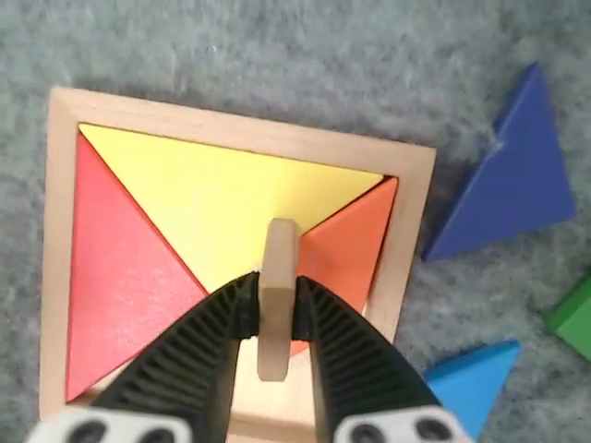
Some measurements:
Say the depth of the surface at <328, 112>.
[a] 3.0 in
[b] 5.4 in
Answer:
b
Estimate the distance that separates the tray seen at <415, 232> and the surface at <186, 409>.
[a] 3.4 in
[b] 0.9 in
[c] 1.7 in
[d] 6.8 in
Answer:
a
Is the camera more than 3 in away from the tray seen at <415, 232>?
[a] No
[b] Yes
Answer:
b
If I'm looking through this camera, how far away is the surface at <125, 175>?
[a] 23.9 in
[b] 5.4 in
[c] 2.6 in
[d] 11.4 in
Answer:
b
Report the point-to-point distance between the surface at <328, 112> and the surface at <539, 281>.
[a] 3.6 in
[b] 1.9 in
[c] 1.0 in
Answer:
a
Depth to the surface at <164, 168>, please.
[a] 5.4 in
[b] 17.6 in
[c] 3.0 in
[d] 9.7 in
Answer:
a
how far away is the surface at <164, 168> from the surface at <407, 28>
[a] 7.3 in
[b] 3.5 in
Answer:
b
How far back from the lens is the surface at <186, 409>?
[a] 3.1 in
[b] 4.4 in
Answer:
a
